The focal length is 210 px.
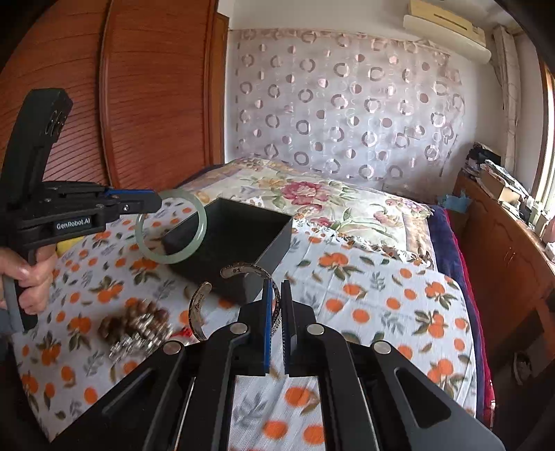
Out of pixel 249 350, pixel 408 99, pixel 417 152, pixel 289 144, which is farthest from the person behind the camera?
pixel 289 144

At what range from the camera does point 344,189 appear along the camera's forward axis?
47.45 inches

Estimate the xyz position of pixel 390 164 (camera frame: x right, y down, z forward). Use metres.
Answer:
(1.073, -0.659, 1.743)

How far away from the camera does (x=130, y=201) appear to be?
5.80 inches

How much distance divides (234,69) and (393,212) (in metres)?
2.092

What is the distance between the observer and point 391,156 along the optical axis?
1.698 m

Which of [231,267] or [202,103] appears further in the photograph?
[202,103]

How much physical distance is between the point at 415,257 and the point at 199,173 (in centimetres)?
122.6

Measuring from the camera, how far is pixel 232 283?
0.692ft

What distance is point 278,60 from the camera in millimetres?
1579

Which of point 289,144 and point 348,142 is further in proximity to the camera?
point 289,144

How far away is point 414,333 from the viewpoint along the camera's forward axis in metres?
0.197

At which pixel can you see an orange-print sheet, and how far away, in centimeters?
(375,291), 25.6 centimeters

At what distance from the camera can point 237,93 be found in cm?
191.1

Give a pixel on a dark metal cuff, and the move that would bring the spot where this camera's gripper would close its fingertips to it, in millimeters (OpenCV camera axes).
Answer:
(236, 271), offset (-29, -11, 16)

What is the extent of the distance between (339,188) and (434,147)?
1.217m

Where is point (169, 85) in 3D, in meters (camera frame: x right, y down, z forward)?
(-0.562, -0.779, 0.811)

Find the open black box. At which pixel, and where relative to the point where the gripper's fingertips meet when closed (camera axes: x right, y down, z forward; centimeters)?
(229,239), offset (-7.2, -2.8, 18.7)

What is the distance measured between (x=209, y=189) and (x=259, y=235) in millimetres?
791

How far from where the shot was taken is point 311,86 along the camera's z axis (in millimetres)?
1636
